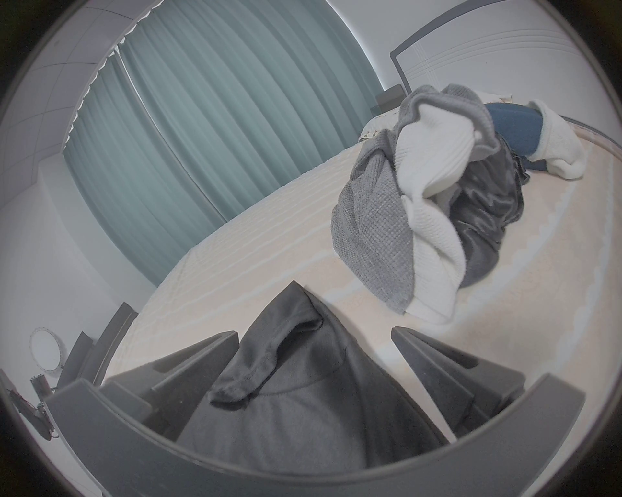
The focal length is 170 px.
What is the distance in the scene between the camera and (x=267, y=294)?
23.0 centimetres

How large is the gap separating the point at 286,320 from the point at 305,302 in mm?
24

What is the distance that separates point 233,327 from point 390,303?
0.676ft

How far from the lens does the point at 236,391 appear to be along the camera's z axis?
0.11 metres

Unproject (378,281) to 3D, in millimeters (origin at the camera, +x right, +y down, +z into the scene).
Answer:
(56, 28, 132)

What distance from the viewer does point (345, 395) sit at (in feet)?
0.29

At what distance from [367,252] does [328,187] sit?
0.37 metres

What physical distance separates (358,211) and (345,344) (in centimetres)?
11.7

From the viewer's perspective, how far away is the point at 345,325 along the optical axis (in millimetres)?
138

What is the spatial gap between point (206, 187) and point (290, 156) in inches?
29.94

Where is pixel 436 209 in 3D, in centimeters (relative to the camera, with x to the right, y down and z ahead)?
(7.8, -2.4, 8.8)

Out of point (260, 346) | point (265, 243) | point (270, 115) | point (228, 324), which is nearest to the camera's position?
point (260, 346)

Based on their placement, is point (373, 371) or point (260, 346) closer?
point (373, 371)

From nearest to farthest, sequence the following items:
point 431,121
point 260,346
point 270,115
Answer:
1. point 431,121
2. point 260,346
3. point 270,115

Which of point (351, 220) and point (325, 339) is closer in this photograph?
point (325, 339)

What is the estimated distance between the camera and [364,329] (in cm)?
12.7

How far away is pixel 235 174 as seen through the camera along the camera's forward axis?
1228 mm

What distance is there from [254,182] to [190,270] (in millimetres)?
904

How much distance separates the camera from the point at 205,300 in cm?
32.7

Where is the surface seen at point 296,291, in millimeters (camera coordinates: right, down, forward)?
(-14, 42, 159)

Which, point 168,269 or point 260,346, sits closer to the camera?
point 260,346

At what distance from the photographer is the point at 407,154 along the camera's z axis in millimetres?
112

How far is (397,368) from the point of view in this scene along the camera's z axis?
0.09 metres
